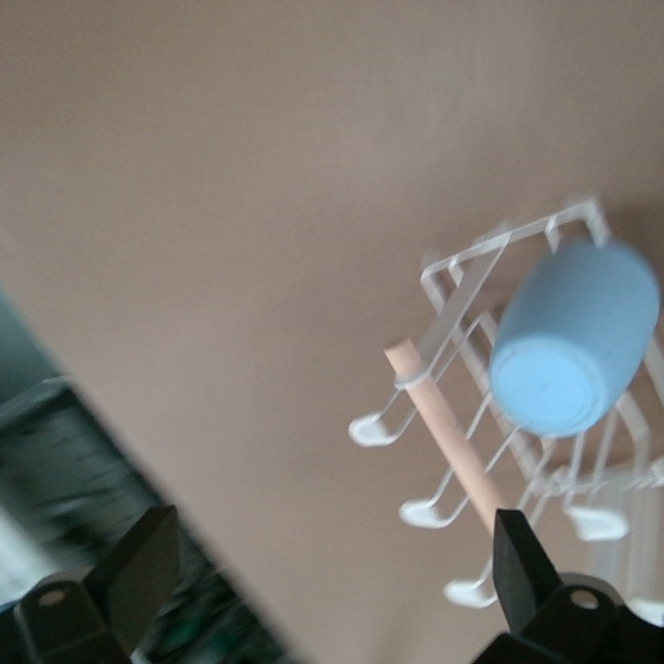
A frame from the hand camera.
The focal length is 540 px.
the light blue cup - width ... 6.4 cm
